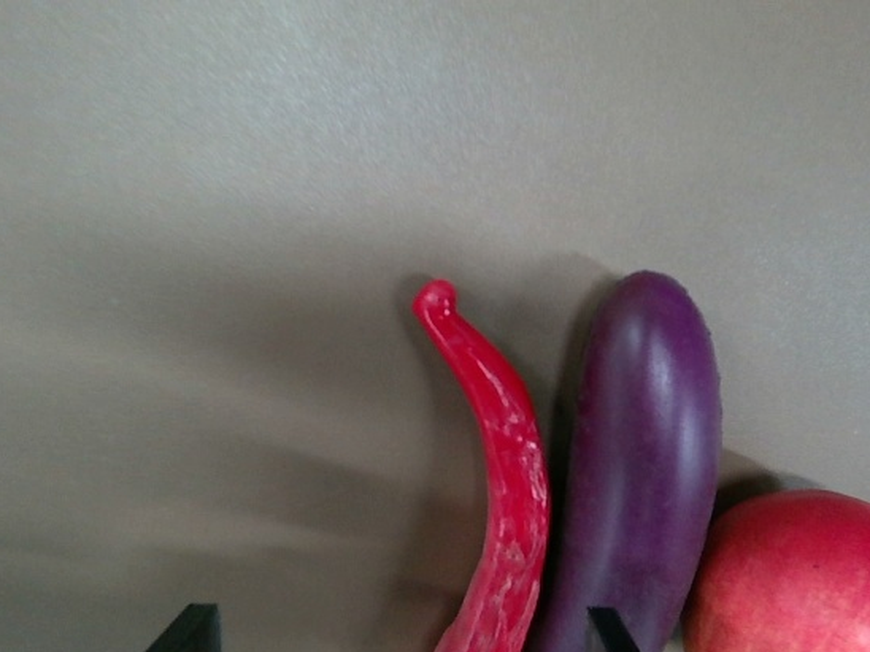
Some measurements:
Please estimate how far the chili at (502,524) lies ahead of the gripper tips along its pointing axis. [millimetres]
~17 millimetres
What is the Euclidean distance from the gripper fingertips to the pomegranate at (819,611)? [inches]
~4.3 inches
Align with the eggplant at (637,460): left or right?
right
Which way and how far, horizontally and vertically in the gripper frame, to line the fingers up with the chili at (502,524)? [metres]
right: 0.028 metres, then up: 0.021 metres
